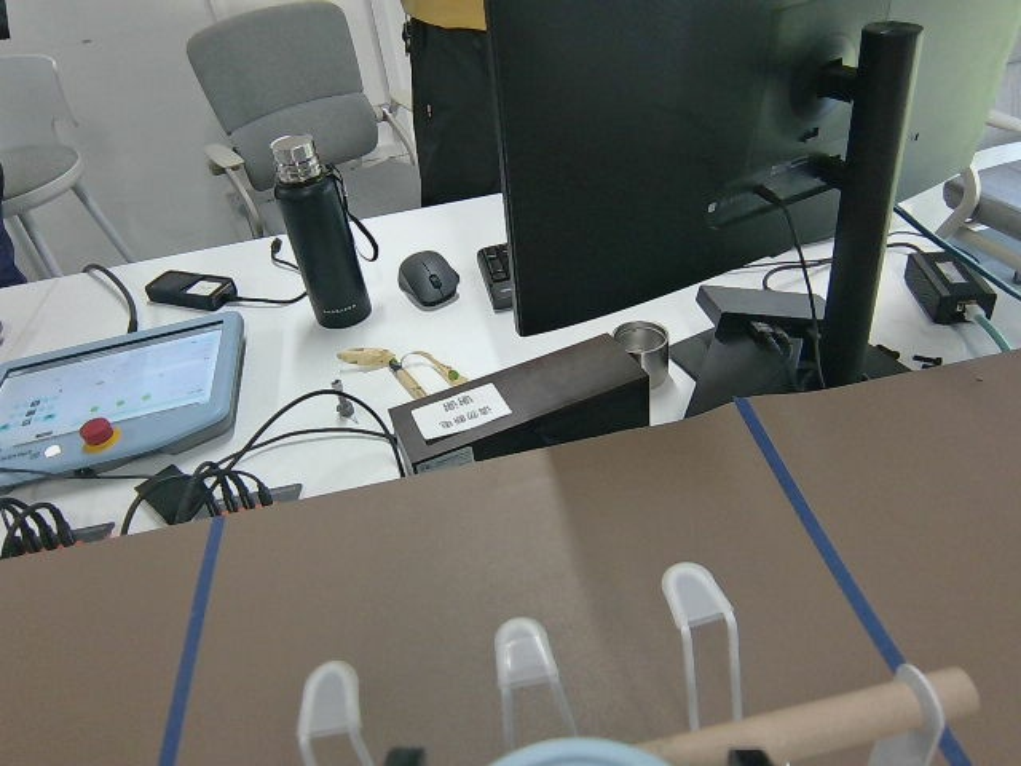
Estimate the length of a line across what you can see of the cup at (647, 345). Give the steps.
True span: about 6.1 cm
Edges: (630, 322), (667, 371)
Span in pixels = sqrt((667 - 630)^2 + (371 - 322)^2) = 61 px
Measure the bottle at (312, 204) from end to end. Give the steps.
True span: about 22.8 cm
Edges: (290, 135), (351, 324)
Span in pixels = sqrt((351 - 290)^2 + (324 - 135)^2) = 199 px
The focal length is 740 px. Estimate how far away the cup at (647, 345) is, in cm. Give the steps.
Distance from the camera = focal length * true span / span in pixels = 740 * 6.1 / 61 = 74.0 cm
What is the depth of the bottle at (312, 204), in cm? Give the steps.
Distance from the camera = focal length * true span / span in pixels = 740 * 22.8 / 199 = 84.8 cm
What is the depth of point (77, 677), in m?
0.450
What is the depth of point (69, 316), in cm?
102.4
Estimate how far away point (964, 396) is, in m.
0.543
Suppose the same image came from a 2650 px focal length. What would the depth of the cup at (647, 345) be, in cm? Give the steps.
Distance from the camera = focal length * true span / span in pixels = 2650 * 6.1 / 61 = 265.0 cm
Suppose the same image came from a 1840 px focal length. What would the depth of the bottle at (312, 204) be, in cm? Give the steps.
Distance from the camera = focal length * true span / span in pixels = 1840 * 22.8 / 199 = 210.8 cm
